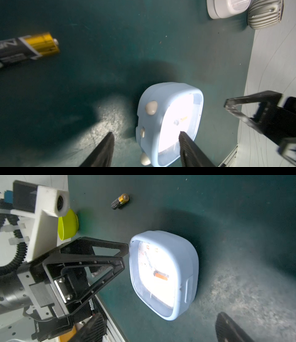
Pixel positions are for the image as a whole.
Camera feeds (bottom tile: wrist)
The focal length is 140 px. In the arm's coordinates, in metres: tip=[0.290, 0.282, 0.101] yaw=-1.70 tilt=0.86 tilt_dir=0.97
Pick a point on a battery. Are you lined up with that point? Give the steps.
Battery: at (121, 201)
Going straight down, the gripper lands at: (215, 285)
Error right in the picture ≈ -0.172 m
Error up in the picture ≈ 0.102 m
Picture right, in the arm's axes = (cos(yaw), sin(yaw)) = (cos(-1.70), sin(-1.70)) = (-0.129, -0.992)
Picture up, in the arm's axes = (-sin(yaw), cos(yaw)) = (0.992, -0.129)
Move = error right × picture right + error up × picture up = -0.172 × (-0.129, -0.992) + 0.102 × (0.992, -0.129) = (0.123, 0.157) m
New position = tip + move = (0.290, 0.282) + (0.123, 0.157) = (0.413, 0.439) m
Distance to move = √(0.123² + 0.157²) = 0.199 m
Lined up (within 0.02 m)? 0.199 ≥ 0.02, so no
